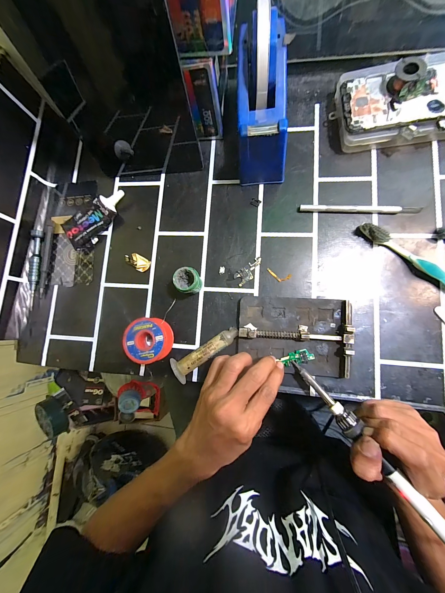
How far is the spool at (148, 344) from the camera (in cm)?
28.4
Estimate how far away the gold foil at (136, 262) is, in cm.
31.1
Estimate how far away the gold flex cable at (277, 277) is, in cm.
28.7
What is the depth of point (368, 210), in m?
0.28
